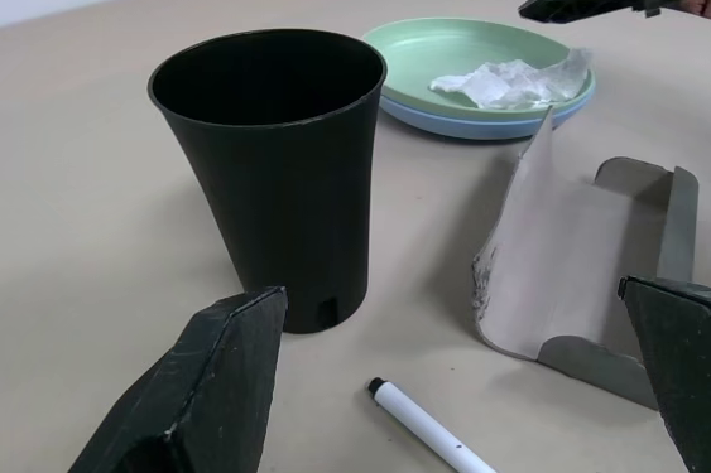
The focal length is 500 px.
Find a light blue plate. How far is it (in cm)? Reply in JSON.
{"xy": [456, 128], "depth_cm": 33.3}
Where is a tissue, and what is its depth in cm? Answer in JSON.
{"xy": [512, 83], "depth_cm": 38.7}
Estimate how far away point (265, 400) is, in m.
0.088
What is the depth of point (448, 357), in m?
0.218
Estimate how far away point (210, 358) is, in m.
0.068
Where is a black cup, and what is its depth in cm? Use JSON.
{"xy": [298, 124], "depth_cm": 15.0}
